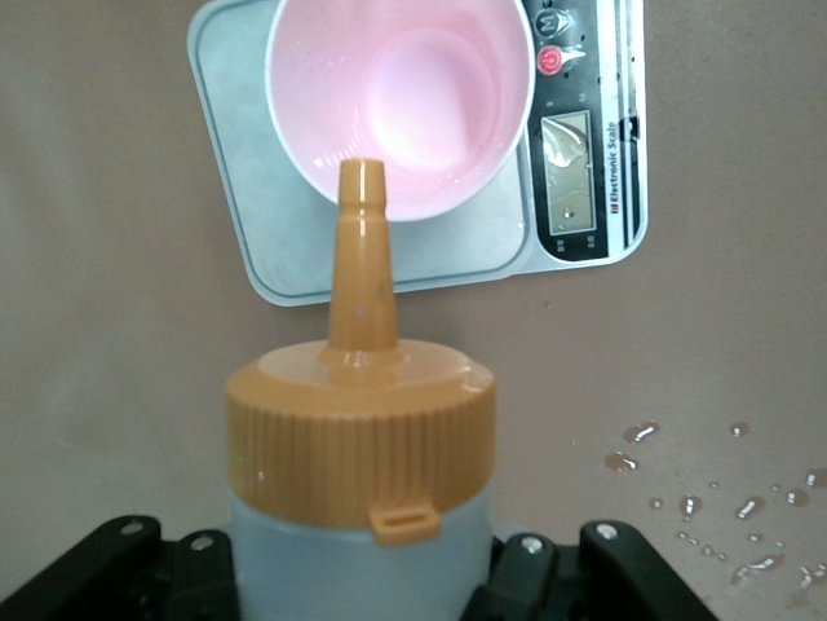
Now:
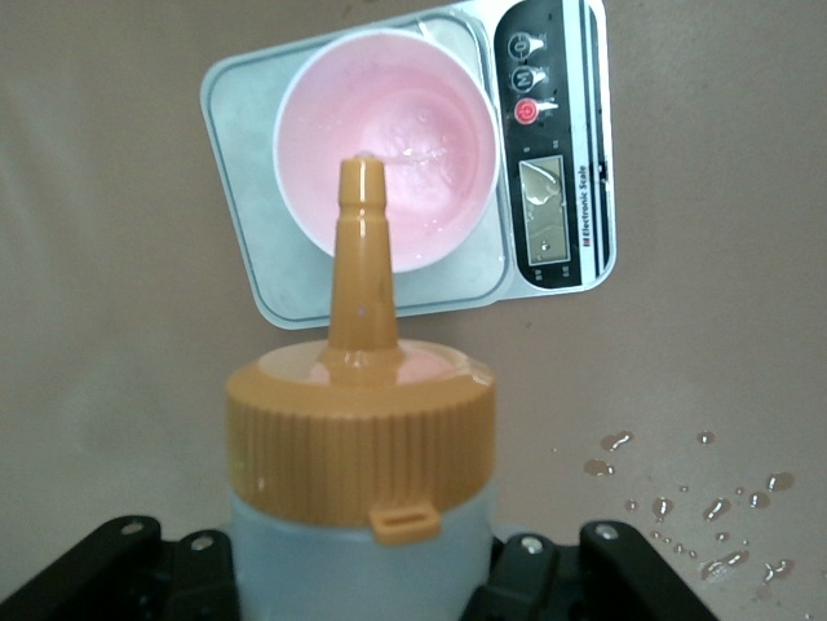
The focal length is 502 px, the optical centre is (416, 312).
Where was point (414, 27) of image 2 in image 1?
out of view
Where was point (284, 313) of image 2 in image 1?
[280, 289]
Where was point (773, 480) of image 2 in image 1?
[812, 476]
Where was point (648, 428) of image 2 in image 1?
[676, 418]
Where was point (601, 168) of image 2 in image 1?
[632, 125]
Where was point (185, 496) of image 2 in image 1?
[173, 491]
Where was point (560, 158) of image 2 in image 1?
[586, 113]
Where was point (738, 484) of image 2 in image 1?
[774, 480]
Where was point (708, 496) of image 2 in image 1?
[741, 493]
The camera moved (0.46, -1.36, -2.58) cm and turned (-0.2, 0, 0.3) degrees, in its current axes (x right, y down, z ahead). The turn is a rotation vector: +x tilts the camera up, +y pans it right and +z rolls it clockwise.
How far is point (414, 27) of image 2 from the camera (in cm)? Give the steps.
Same point in image 1: out of view, so can't triangulate
Depth by eye ≈ 22.5 cm
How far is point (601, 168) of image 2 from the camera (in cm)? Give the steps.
Same point in image 1: (632, 125)
Lens distortion: small
Without the rotation = (632, 125) rotated by (0.2, 0, -0.3) degrees = (631, 122)
Shift in y = 122 − 168 = -46 px
Pixels from centre = 122 − 312 = -190 px
Depth = (focal length × move down − pixels from centre × move ahead) ÷ shift = (502 × (-1.36) − (-190) × (-2.58)) ÷ (-46) = (-682.72 − 490.2) ÷ (-46) = -1172.92 ÷ (-46) = 25.5 cm
